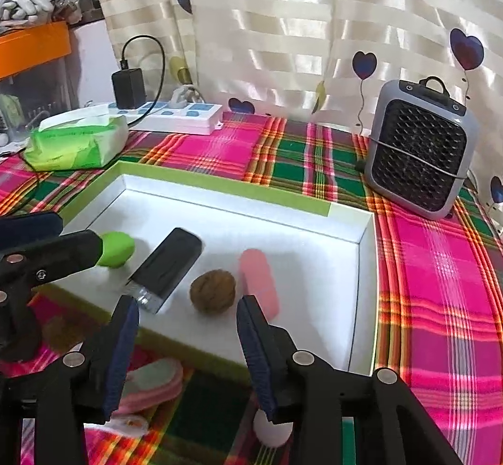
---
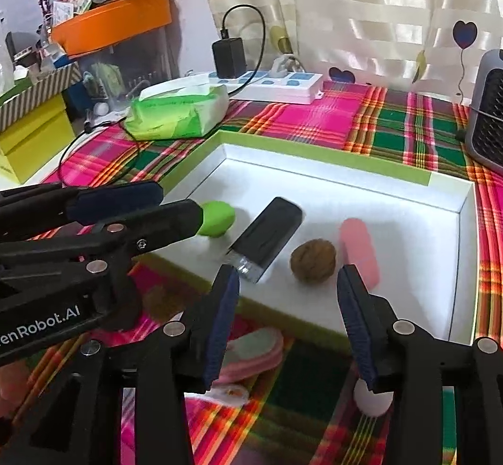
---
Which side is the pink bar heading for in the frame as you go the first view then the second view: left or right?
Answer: right
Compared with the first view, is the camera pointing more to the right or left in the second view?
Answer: left
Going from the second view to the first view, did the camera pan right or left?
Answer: right
